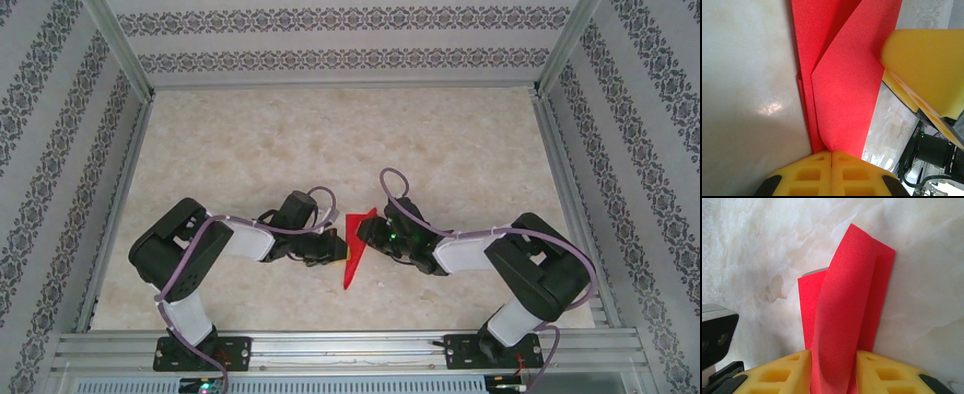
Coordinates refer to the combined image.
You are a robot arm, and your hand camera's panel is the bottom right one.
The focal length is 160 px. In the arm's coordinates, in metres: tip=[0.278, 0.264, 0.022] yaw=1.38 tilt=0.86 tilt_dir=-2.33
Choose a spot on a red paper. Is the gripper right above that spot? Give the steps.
Red paper: pixel (841, 304)
Where the gripper would land: (833, 358)
Offset right in the picture ≈ 0.009 m
Offset up in the picture ≈ 0.032 m
Picture right, in the arm's axes = (cos(yaw), sin(yaw)) = (cos(1.38), sin(1.38)) = (0.190, 0.982)
Picture up, in the arm's axes = (-sin(yaw), cos(yaw)) = (-0.982, 0.190)
Move = offset right × picture right + offset up × picture up = 0.009 × (0.190, 0.982) + 0.032 × (-0.982, 0.190) = (-0.030, 0.015) m
Target = tip + move = (0.278, 0.264) + (-0.030, 0.015) = (0.248, 0.279) m
Distance to move = √((-0.030)² + 0.015²) = 0.034 m
Lined up (within 0.02 m)? 0.034 ≥ 0.02, so no
